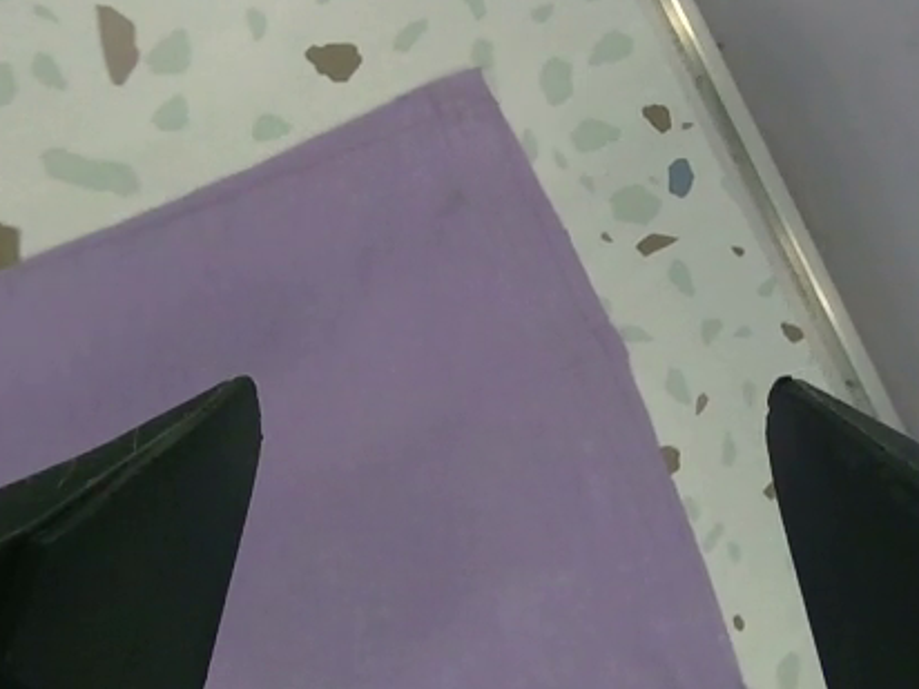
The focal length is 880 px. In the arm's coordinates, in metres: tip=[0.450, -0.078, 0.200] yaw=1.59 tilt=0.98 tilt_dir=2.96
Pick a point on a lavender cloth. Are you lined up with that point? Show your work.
Lavender cloth: pixel (473, 627)
Spot straight below the gripper: (377, 381)
Gap right in the image ~ 0.038 m
Gap up in the image ~ -0.095 m
Image right, in the arm's axes = (cos(yaw), sin(yaw)) = (cos(1.59), sin(1.59)) = (-0.019, 1.000)
Image up, in the arm's axes = (-sin(yaw), cos(yaw)) = (-1.000, -0.019)
Move = gap right * image right + gap up * image up = 0.038 * (-0.019, 1.000) + (-0.095) * (-1.000, -0.019) = (0.094, 0.040) m
Goal = tip + move = (0.450, -0.078) + (0.094, 0.040) = (0.544, -0.038) m
Length of the move = sqrt(0.094**2 + 0.040**2) = 0.102 m
Lined up (within 0.02 m)? 0.102 >= 0.02, so no
